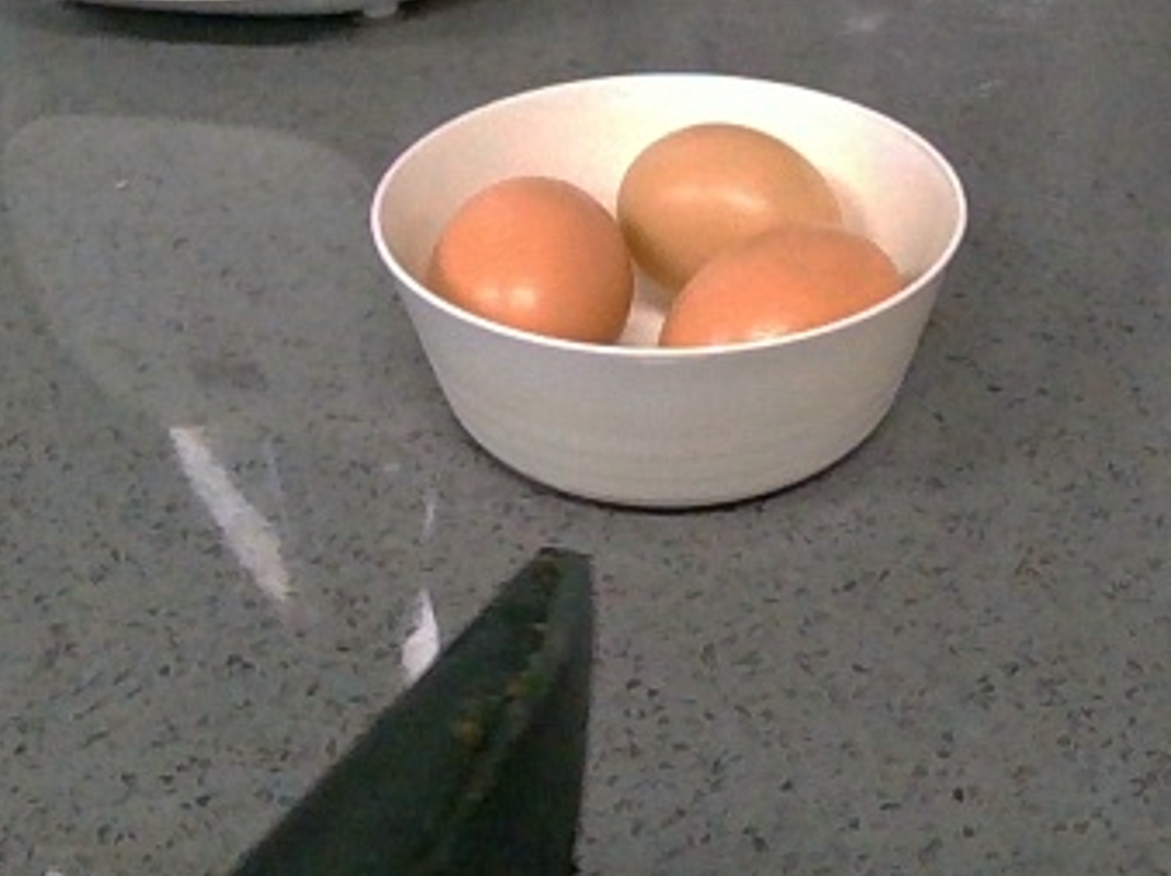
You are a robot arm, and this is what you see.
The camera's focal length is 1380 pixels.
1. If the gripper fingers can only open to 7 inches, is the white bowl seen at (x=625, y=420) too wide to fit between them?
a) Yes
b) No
b
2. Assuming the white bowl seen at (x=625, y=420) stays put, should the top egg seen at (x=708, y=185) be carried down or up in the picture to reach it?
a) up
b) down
b
